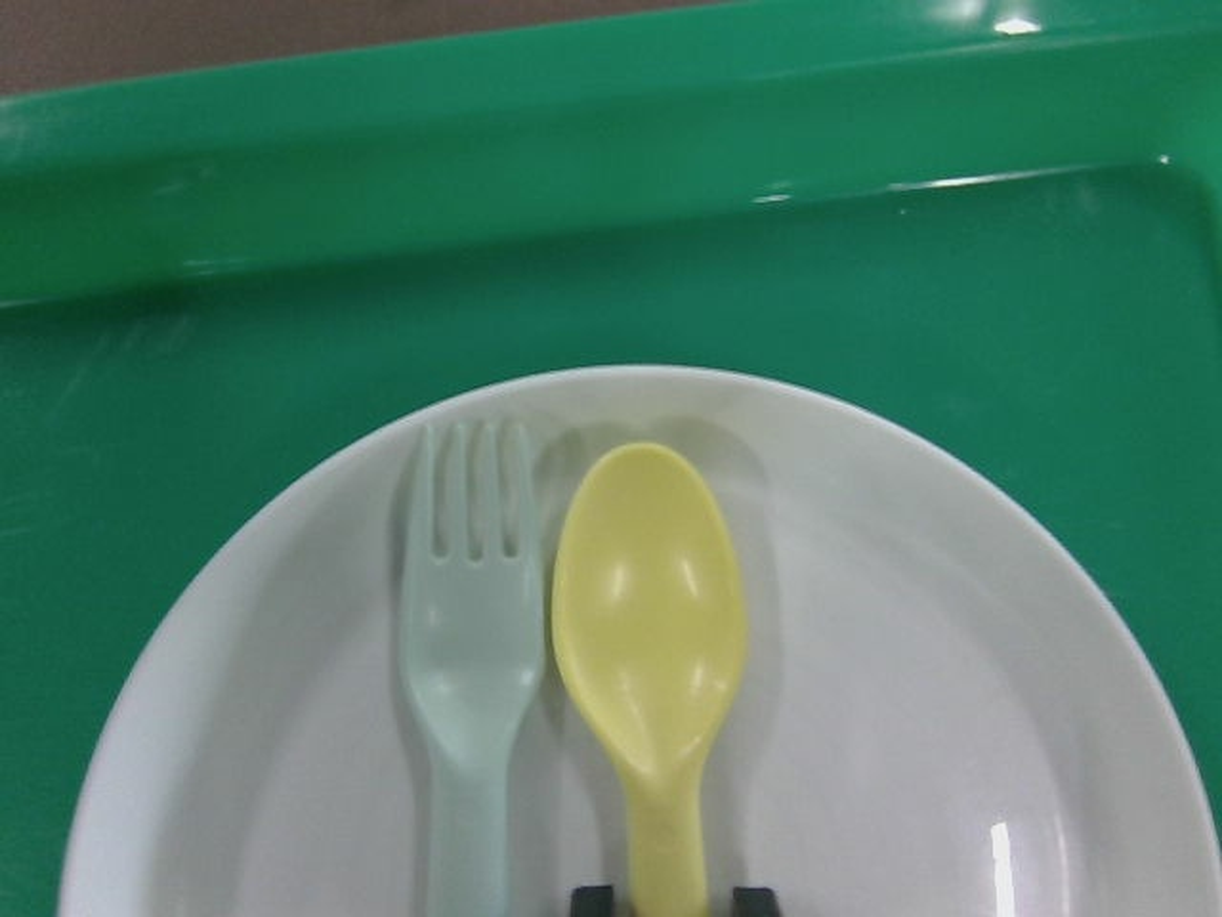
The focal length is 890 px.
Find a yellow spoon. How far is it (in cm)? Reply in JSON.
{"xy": [648, 595], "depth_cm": 15.2}
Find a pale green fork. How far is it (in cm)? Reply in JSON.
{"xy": [468, 612], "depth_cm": 15.2}
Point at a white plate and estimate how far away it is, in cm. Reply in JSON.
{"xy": [917, 726], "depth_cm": 15.5}
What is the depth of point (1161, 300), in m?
0.17
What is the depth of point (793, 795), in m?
0.15
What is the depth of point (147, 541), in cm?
16.4
